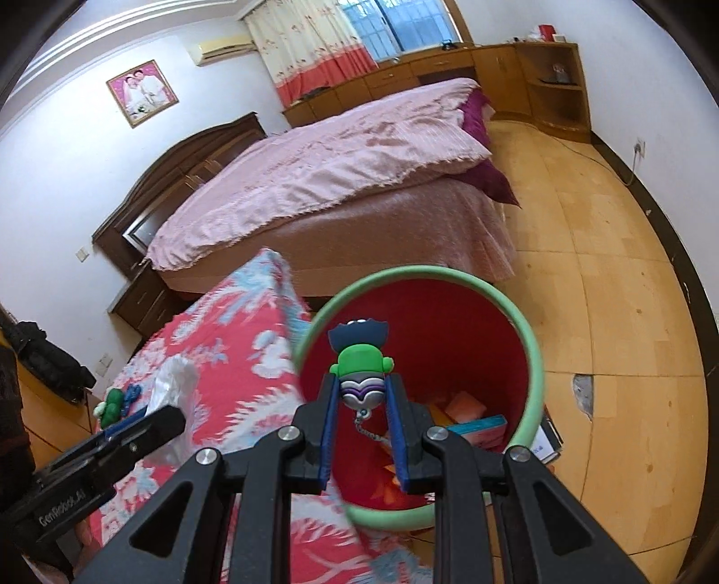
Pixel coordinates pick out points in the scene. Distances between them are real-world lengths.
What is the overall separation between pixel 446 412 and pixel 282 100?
12.172 ft

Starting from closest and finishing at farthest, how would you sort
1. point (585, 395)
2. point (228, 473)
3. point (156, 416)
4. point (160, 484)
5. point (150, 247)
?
point (228, 473) → point (156, 416) → point (160, 484) → point (585, 395) → point (150, 247)

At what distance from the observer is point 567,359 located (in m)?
0.60

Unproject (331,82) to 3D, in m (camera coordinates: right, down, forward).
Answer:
(-0.327, -2.573, 2.286)

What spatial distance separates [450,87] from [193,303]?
214.5cm

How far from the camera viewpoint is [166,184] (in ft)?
5.52

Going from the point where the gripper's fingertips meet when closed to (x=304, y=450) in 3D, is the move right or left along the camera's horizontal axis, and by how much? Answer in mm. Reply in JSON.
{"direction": "left", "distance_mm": 18}

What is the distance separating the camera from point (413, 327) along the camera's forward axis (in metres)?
0.32

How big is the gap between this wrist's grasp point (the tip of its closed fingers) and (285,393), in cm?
11.8

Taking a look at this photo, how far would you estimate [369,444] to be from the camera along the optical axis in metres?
0.37

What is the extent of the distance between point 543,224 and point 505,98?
1780mm

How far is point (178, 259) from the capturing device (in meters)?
1.24

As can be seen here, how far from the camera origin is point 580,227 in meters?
0.85

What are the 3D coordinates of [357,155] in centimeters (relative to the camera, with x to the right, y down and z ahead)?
(-0.7, -42.4, 66.2)

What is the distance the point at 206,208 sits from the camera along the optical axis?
4.650ft

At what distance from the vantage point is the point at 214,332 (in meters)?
0.34

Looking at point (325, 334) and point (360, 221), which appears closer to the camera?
point (325, 334)

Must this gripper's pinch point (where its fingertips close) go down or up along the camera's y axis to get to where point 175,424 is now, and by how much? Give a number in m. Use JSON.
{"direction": "down", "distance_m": 0.026}

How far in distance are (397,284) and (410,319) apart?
0.155 feet

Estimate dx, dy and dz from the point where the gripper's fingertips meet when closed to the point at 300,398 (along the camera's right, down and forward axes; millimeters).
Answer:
(-50, 34, 88)

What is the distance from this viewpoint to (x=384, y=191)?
1.982 feet

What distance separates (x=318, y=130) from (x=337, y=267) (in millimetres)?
1444

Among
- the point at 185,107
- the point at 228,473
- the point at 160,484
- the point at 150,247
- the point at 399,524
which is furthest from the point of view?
the point at 185,107

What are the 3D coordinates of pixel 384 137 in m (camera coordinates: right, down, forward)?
(0.066, -0.482, 0.650)

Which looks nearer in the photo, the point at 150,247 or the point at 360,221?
the point at 360,221

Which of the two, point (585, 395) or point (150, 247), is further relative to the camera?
point (150, 247)

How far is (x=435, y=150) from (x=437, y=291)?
0.42 metres
